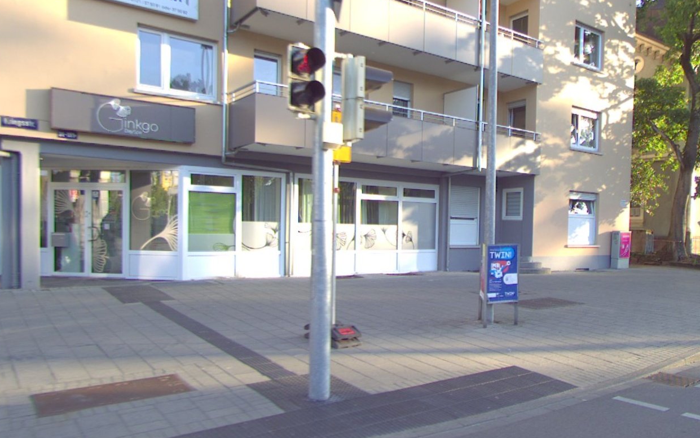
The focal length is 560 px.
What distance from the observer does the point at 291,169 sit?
14.4 metres

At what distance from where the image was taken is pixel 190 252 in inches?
520

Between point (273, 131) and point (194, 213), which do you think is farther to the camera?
point (194, 213)

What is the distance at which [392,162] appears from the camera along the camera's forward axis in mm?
15964

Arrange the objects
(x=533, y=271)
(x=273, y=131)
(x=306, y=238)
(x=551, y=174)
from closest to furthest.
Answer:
(x=273, y=131) → (x=306, y=238) → (x=533, y=271) → (x=551, y=174)

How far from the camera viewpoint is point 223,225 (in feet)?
44.9

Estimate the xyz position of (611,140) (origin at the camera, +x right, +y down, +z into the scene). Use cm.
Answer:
(937, -270, 1952)

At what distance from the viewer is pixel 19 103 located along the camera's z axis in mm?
11255

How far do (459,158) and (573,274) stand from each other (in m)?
4.91

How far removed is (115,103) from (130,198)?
4.71 m

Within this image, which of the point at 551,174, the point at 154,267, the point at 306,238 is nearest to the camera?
the point at 154,267

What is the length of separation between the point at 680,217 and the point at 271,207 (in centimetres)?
1665

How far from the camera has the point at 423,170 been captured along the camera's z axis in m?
16.7

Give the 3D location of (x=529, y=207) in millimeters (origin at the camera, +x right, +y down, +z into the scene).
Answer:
(5747, -341, 17476)

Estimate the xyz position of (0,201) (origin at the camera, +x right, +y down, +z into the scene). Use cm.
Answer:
(-668, -31, 1134)

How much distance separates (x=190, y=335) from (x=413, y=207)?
33.5 ft

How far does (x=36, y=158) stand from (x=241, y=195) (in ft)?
15.6

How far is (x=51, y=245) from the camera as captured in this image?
1378 cm

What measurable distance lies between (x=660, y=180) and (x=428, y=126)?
58.6 feet

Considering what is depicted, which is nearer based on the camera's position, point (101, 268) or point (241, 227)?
point (241, 227)

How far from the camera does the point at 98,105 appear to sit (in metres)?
11.8

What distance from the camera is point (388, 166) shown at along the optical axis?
1597cm

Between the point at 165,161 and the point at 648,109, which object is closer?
the point at 165,161
